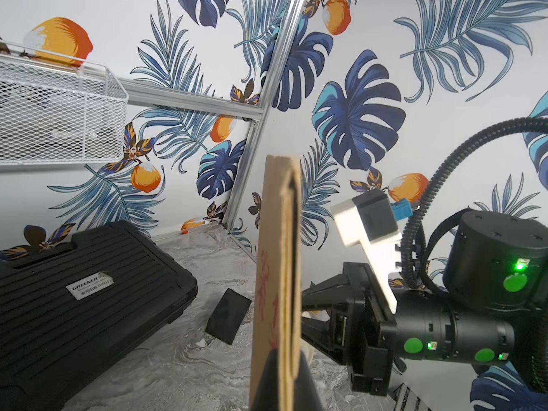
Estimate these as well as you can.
Query: How wide does the hand have to open to take the small black block seen at (228, 316) (meters)? Return JSON.
Result: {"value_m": 0.069}
Query: How far are the black case seen at (42, 312) and the small black block seen at (228, 316) from each other (meters)? Return JSON.
Result: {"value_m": 0.321}
